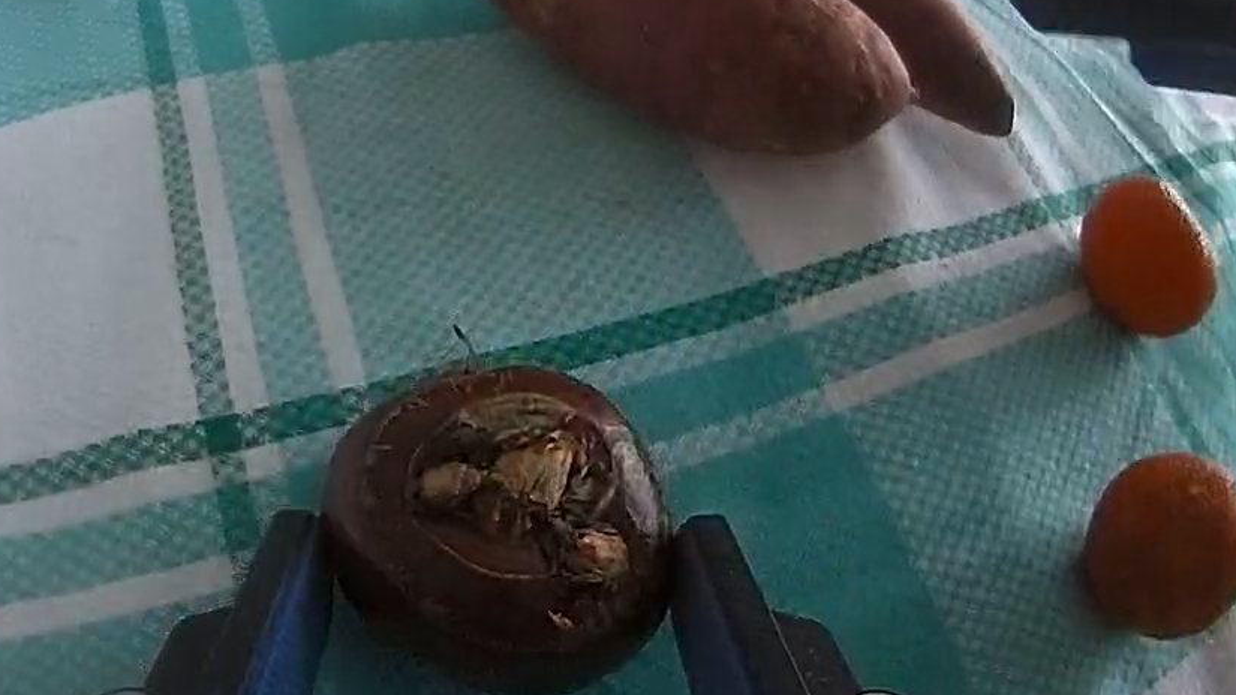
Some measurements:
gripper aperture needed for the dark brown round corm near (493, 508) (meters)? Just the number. 0.041
